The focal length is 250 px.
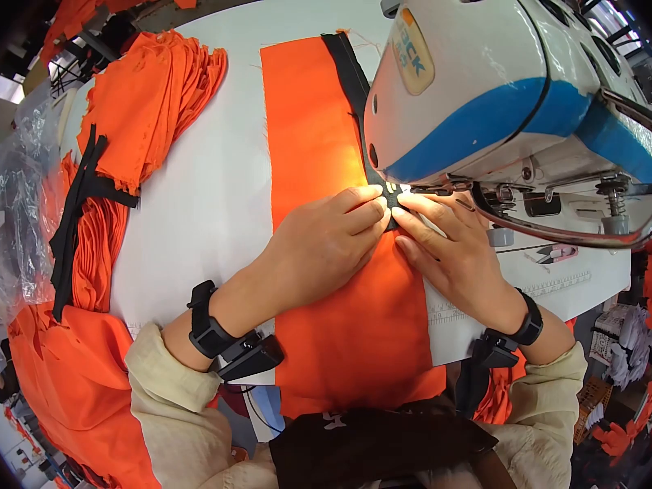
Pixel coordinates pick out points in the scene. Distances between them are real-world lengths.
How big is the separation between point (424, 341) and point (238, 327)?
188 mm

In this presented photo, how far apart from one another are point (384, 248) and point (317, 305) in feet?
0.286

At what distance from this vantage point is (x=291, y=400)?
0.365m

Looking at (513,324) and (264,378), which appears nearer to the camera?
(513,324)

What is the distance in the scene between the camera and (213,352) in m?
0.193

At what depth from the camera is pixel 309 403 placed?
331 millimetres

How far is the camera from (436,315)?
247 mm

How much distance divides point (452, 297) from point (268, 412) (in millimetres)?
506

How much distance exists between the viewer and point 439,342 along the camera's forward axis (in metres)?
0.247

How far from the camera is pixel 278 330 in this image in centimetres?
24.9

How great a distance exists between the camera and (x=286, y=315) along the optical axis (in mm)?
251

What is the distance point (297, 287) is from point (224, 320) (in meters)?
0.070

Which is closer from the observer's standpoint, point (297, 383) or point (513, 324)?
point (513, 324)

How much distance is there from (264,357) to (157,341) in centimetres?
10.6

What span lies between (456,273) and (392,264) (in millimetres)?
68

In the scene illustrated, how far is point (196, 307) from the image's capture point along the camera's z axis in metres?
0.196

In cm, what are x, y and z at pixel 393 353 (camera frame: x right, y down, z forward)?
(7.0, 11.2, 23.4)

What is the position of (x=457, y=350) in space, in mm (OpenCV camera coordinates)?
(155, 123, 246)

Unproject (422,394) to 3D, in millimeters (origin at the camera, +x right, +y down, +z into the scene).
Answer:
(156, 241, 332)

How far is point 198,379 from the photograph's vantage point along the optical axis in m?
0.197
